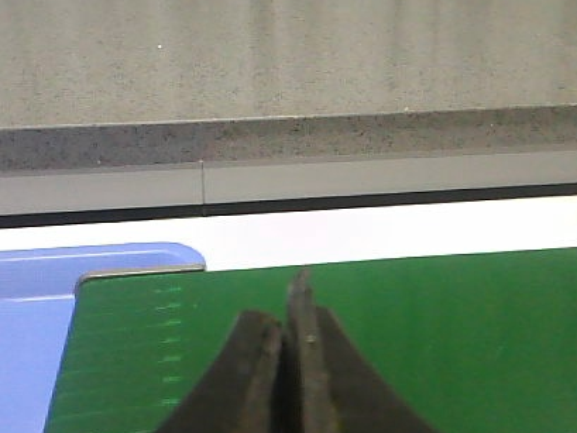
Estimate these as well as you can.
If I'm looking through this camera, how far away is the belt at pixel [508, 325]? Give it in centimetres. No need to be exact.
39
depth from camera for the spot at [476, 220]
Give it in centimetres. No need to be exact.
61
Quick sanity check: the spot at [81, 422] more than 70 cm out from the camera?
no
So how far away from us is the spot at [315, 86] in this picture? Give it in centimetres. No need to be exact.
63
